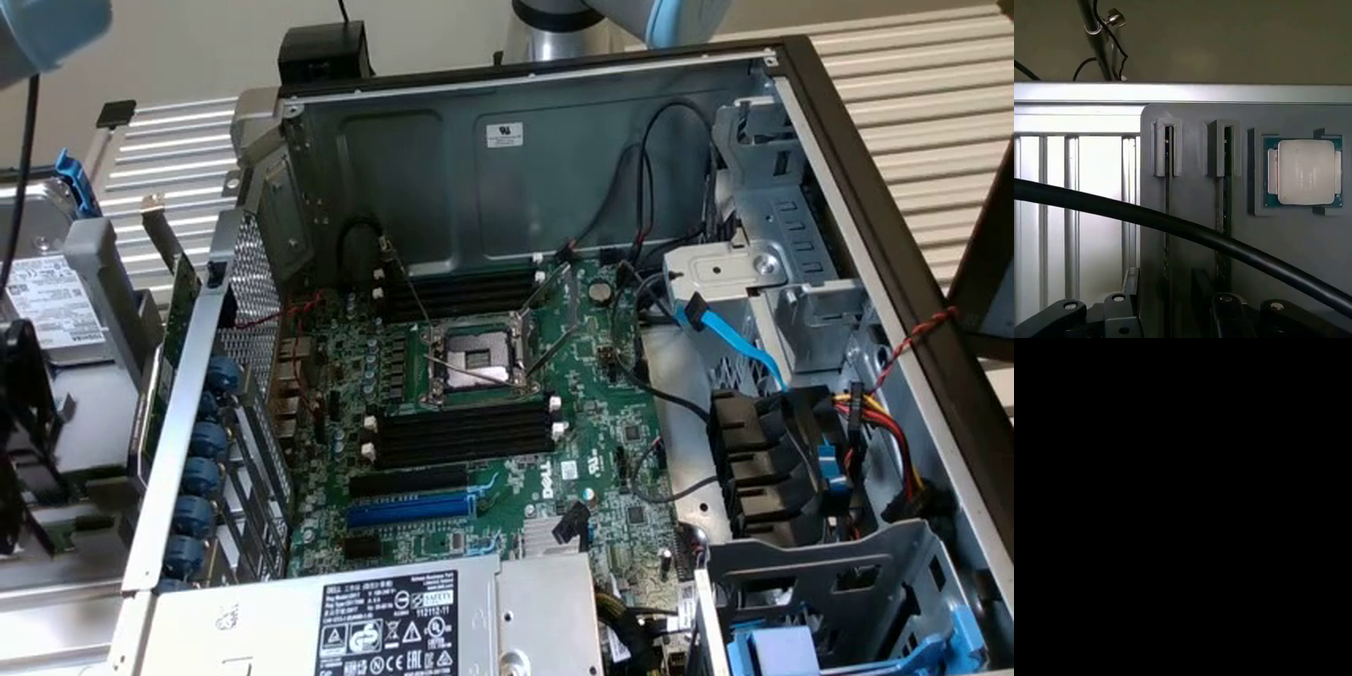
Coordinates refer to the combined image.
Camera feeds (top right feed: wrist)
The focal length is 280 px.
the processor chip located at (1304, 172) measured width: 2 inches
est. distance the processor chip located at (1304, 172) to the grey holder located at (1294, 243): 2 inches
